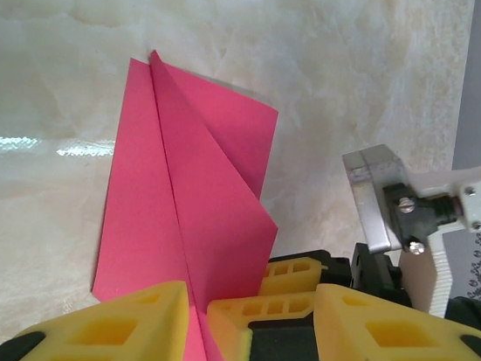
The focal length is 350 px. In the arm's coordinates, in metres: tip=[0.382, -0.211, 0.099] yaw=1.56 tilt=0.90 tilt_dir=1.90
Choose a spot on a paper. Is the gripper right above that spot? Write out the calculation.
Paper: at (186, 218)
Going straight down, the gripper lands at: (103, 229)
Error right in the image ≈ 0.039 m
Error up in the image ≈ -0.004 m
Image right, in the arm's axes = (cos(yaw), sin(yaw)) = (cos(1.56), sin(1.56)) = (0.011, 1.000)
Image up, in the arm's axes = (-sin(yaw), cos(yaw)) = (-1.000, 0.011)
Move = error right · image right + error up · image up = 0.039 · (0.011, 1.000) + (-0.004) · (-1.000, 0.011) = (0.004, 0.039) m
Goal = tip + move = (0.382, -0.211) + (0.004, 0.039) = (0.386, -0.172) m
Distance to move = √(0.004² + 0.039²) = 0.039 m
Lined up (within 0.02 m)? 0.039 ≥ 0.02, so no
